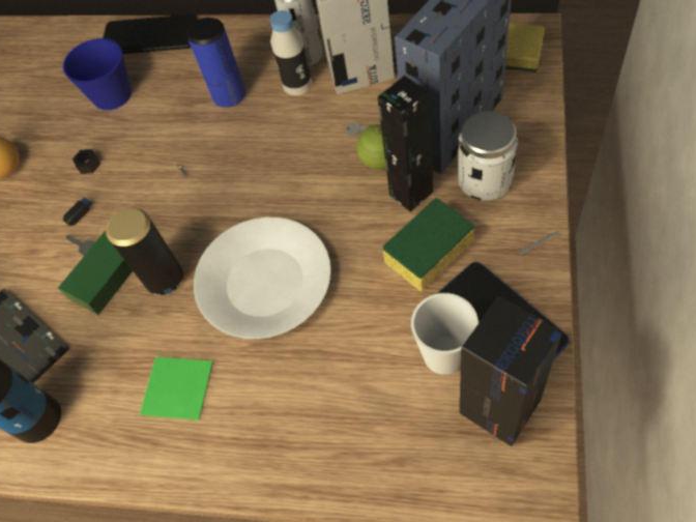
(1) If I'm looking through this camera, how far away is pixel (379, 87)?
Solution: 111 centimetres
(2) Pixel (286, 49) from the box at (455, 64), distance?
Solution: 28 centimetres
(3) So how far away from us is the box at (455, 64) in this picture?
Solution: 87 centimetres
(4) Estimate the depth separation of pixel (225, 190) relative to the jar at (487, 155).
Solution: 15 centimetres
